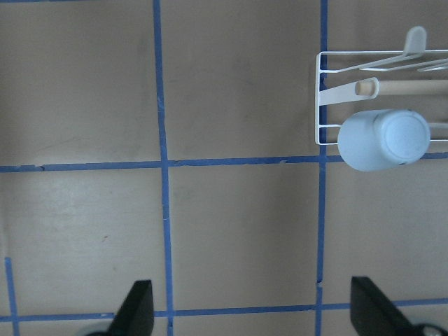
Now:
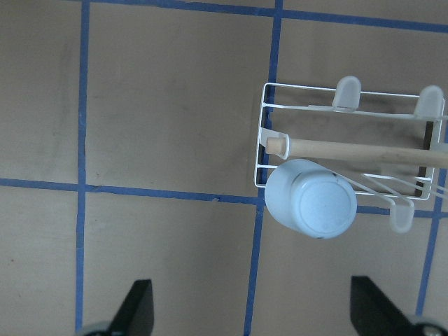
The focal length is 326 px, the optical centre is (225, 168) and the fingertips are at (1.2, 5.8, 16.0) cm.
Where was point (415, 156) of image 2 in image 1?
out of view
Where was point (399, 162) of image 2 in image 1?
out of view
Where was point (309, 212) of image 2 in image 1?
[393, 143]
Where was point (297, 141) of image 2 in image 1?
[382, 82]
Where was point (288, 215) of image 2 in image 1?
[371, 151]
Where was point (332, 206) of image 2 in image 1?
[410, 136]
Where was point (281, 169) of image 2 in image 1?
[352, 119]
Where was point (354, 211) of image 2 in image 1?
[429, 138]
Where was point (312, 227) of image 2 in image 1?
[397, 155]
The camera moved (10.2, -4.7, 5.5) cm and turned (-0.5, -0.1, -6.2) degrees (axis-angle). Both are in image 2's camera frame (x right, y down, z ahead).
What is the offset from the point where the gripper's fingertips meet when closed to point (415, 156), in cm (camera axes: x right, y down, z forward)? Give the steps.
In image 1: out of view, so can't triangulate
Depth ~ 25.1 cm
Right of the camera = (x - centre x) * depth / focal length = (415 - 225) * 25.1 / 326 = 14.6 cm
Down from the camera = (y - centre y) * depth / focal length = (156 - 168) * 25.1 / 326 = -0.9 cm
Offset = (right, down, depth) - fingertips = (14.6, -0.9, 25.1) - (1.2, 5.8, 16.0) = (13.4, -6.7, 9.1) cm
Between the fingers? no
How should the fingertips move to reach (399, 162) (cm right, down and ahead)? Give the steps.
In image 1: out of view, so can't triangulate
Depth ~ 25.3 cm
Right of the camera = (x - centre x) * depth / focal length = (399 - 225) * 25.3 / 326 = 13.5 cm
Down from the camera = (y - centre y) * depth / focal length = (162 - 168) * 25.3 / 326 = -0.5 cm
Offset = (right, down, depth) - fingertips = (13.5, -0.5, 25.3) - (1.2, 5.8, 16.0) = (12.3, -6.3, 9.3) cm
Between the fingers? no
